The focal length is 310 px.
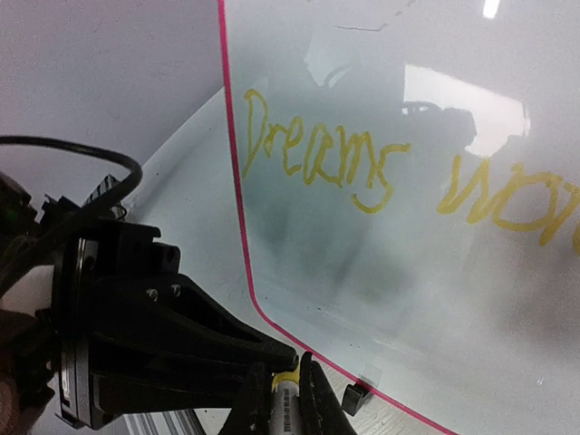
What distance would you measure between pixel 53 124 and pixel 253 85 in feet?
1.777

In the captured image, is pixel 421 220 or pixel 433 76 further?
pixel 421 220

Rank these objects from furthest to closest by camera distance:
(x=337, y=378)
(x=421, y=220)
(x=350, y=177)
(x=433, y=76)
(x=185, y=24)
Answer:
(x=185, y=24), (x=337, y=378), (x=350, y=177), (x=421, y=220), (x=433, y=76)

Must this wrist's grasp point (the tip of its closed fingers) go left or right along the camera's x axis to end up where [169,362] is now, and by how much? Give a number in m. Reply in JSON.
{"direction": "left", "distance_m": 0.046}

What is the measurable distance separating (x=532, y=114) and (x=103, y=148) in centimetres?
67.9

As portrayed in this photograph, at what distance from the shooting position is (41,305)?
91mm

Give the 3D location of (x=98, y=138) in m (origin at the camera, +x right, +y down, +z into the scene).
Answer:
(-0.379, -0.165, 0.550)

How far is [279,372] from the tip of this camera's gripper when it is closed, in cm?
1.9

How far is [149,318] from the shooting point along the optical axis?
0.337 feet

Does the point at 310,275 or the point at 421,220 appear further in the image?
the point at 310,275

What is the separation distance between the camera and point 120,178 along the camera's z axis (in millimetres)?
629

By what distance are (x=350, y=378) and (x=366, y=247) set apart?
125mm

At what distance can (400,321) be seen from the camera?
15.8 centimetres

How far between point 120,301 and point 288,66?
5.21 inches

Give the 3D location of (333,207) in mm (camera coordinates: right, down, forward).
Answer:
(26, -6, 163)

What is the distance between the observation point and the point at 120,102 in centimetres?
53.5

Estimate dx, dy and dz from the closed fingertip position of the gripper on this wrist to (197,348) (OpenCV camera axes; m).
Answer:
(-0.034, -0.004, 0.010)

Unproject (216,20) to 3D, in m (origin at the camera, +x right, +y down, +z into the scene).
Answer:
(-0.138, -0.408, 0.545)

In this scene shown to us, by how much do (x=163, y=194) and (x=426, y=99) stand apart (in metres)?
0.481

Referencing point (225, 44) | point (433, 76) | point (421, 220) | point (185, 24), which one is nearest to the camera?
point (433, 76)

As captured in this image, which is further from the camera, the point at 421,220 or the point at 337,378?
the point at 337,378

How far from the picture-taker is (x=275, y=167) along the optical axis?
185 millimetres

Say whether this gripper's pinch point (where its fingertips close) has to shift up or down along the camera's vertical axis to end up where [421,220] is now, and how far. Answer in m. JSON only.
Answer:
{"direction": "up", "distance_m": 0.050}

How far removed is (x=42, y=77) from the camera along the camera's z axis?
16.53 inches

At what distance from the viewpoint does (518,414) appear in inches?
4.54

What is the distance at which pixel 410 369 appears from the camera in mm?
165

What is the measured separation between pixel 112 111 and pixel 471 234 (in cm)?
63.4
